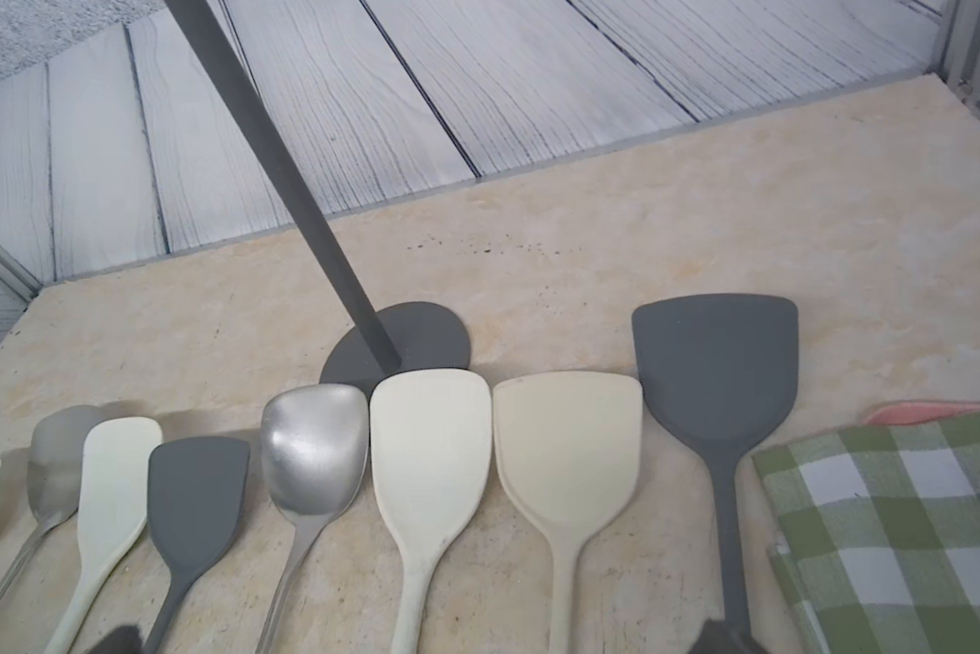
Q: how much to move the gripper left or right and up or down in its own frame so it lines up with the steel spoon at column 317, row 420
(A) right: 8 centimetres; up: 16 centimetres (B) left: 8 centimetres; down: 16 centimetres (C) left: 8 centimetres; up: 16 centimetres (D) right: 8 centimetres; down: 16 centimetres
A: B
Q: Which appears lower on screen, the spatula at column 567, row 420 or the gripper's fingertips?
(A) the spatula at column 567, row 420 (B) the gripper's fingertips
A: B
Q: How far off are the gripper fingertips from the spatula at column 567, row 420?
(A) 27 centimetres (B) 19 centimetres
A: A
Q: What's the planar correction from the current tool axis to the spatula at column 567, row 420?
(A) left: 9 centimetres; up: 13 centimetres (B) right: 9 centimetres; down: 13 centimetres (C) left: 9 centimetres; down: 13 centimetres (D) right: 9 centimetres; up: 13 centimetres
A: B
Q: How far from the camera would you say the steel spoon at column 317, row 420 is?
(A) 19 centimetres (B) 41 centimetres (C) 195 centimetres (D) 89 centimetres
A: B
